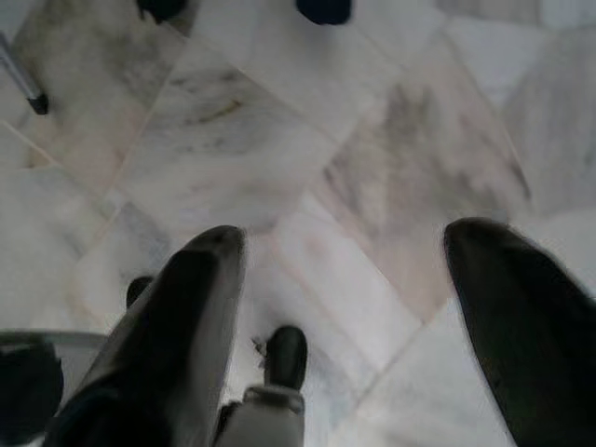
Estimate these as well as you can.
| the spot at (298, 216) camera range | 26.4 in |
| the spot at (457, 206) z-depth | 25.9 in |
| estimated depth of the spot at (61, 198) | 27.3 in |
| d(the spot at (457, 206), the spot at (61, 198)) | 28.2 in |
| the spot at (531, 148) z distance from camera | 25.8 in |
